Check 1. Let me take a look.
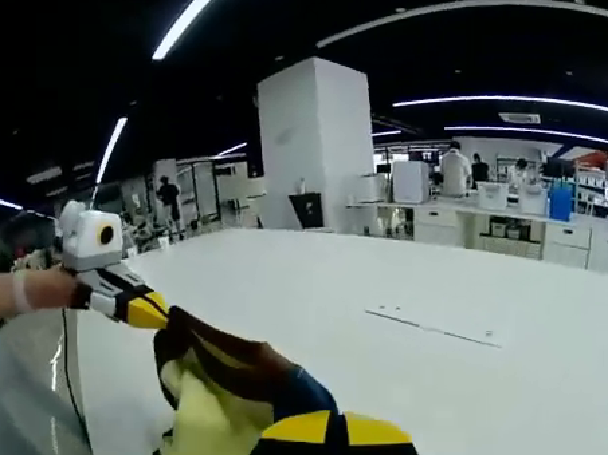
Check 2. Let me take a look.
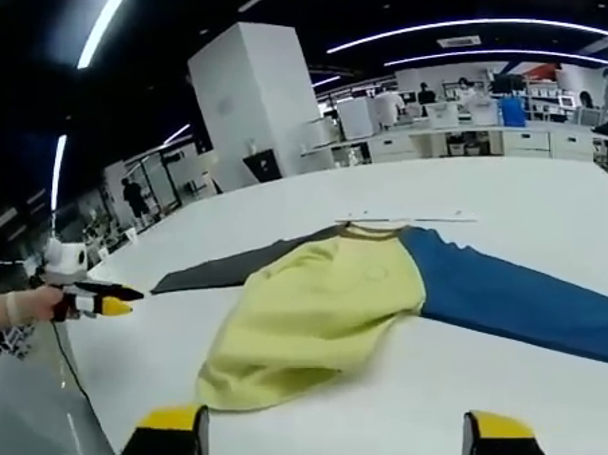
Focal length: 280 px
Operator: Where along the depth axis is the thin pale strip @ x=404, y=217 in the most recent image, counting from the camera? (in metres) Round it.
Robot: about 0.5 meters
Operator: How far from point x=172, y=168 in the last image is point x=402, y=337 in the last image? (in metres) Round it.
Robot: about 6.2 meters
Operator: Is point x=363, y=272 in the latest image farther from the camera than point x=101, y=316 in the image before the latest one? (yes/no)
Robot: no
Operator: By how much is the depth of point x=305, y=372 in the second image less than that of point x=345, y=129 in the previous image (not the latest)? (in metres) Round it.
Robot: 2.9 meters
